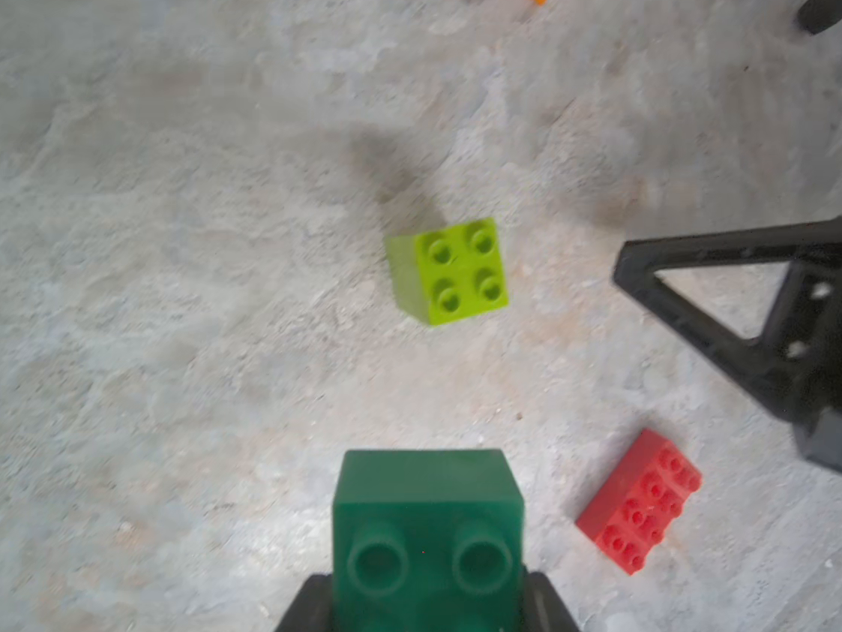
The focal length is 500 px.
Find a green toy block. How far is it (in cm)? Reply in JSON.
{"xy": [424, 510], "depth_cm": 7.8}
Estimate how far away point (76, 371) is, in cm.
19.8
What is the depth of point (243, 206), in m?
0.206
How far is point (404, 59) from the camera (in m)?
0.216
